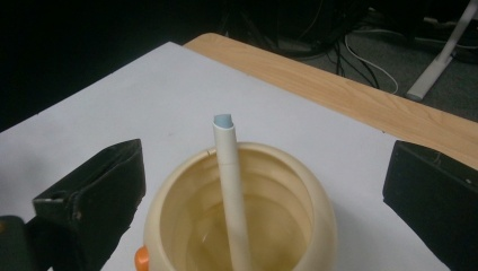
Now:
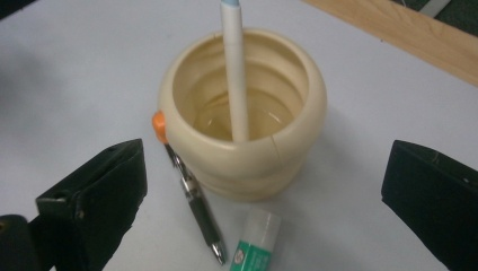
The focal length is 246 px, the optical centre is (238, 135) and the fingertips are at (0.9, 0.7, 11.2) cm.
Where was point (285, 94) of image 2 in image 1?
[287, 201]
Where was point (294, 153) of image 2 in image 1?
out of view
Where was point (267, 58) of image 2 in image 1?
[265, 168]
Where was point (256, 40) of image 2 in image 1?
[252, 154]
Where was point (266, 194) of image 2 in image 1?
out of view
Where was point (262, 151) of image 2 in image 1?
out of view
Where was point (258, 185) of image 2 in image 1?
out of view
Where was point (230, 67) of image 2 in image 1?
[225, 186]
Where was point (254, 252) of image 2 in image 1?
out of view
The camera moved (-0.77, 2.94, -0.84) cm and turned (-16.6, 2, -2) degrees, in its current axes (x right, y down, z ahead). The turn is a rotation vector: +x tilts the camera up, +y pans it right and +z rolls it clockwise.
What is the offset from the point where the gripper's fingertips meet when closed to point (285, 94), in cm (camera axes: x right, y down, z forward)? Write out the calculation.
In image 1: (287, 201)
Lens distortion: small
Corrected for the turn = (287, 201) rotated by (16.6, -2, 2) degrees = (276, 129)
Shift in y = 129 - 94 = 35 px
Pixels from centre = 129 - 135 = -6 px
Depth = (focal length · move down - pixels from centre · move ahead) / shift = (246 · 2.94 - (-6) · (-0.84)) / 35 = (723.24 - 5.04) / 35 = 718.2 / 35 = 20.5 cm
Right of the camera = (x - centre x) · depth / focal length = (285 - 238) · 20.5 / 246 = 3.9 cm
Down from the camera = (y - centre y) · depth / focal length = (94 - 135) · 20.5 / 246 = -3.4 cm
From the fingertips = (right, down, depth) - fingertips = (3.9, -3.4, 20.5) - (0.9, 0.7, 11.2) = (3.0, -4.1, 9.3) cm
Between the fingers? no
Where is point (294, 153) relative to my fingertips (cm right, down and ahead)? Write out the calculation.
In image 1: out of view, so can't triangulate
Depth by eye ≈ 12.9 cm
Right of the camera = (x - centre x) · depth / focal length = (294 - 238) · 12.9 / 246 = 2.9 cm
Down from the camera = (y - centre y) · depth / focal length = (153 - 135) · 12.9 / 246 = 0.9 cm
From the fingertips = (right, down, depth) - fingertips = (2.9, 0.9, 12.9) - (0.9, 0.7, 11.2) = (2.0, 0.2, 1.7) cm
Between the fingers? maybe
